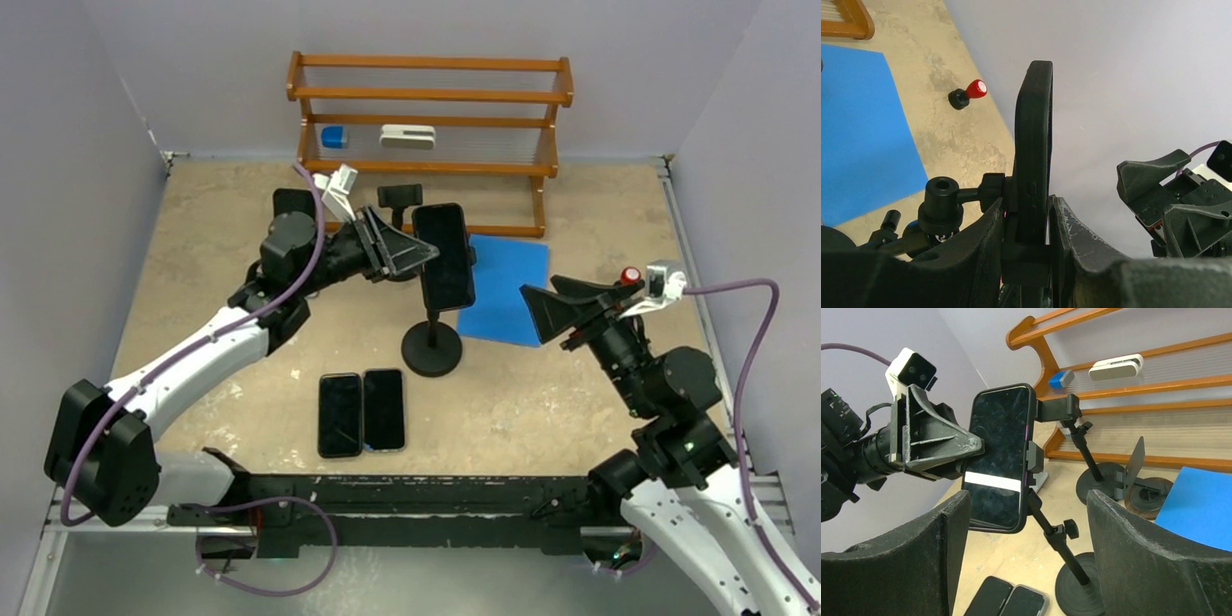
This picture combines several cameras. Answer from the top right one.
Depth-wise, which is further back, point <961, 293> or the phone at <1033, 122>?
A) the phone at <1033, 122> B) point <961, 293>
A
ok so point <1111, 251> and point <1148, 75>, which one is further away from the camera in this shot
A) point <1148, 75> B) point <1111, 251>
A
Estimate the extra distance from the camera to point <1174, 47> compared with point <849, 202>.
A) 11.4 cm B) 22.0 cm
B
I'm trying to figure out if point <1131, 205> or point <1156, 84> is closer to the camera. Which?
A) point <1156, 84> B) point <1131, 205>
B
